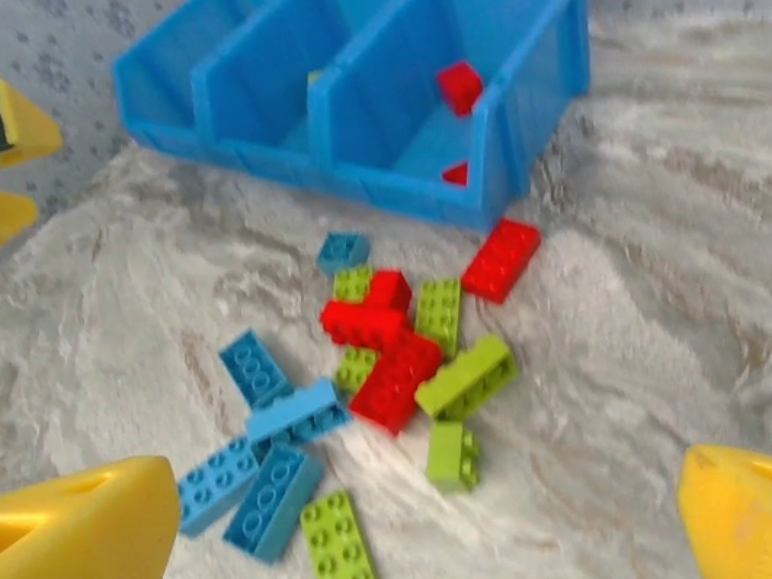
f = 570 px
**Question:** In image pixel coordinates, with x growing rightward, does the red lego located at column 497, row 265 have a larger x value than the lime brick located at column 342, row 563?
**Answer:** yes

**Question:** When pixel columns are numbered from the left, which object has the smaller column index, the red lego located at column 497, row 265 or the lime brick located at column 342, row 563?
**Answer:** the lime brick

